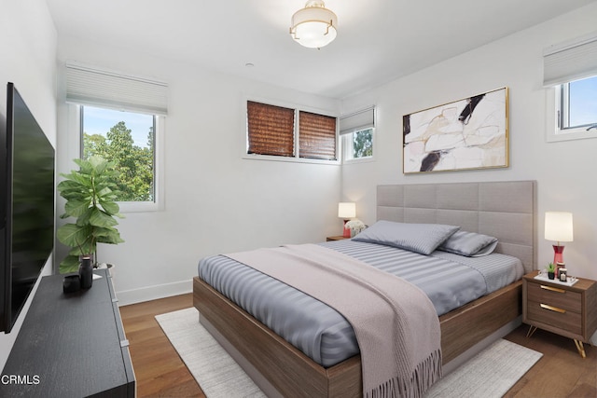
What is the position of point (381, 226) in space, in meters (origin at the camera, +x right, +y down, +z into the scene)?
(0.96, 0.32, 3.42)

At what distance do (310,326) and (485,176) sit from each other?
8.59 feet

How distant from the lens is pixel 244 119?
12.9 ft

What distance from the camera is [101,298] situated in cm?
177

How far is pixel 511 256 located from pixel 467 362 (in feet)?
3.99

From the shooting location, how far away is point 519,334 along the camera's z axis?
2504mm

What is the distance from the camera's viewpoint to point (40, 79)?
2074 mm

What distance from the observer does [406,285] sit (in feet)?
5.90

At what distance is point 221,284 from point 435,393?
1.58 metres

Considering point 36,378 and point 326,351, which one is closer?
point 36,378

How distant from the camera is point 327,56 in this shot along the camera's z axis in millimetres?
3291

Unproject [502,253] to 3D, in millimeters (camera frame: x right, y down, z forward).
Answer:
(1971, 523, 2865)

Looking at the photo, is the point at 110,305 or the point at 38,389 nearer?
the point at 38,389

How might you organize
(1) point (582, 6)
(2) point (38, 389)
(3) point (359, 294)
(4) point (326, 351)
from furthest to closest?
(1) point (582, 6), (3) point (359, 294), (4) point (326, 351), (2) point (38, 389)

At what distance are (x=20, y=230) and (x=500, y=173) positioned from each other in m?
3.54

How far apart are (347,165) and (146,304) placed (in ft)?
10.9

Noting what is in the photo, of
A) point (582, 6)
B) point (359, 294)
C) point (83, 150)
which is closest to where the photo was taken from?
point (359, 294)

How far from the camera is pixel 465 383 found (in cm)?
184

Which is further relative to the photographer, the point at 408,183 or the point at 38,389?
the point at 408,183

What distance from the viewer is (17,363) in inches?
43.8

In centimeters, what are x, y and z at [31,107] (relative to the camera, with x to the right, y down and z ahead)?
(-161, -55, 178)

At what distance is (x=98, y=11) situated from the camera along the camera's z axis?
2486 mm

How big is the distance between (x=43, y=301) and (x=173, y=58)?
2.75 meters
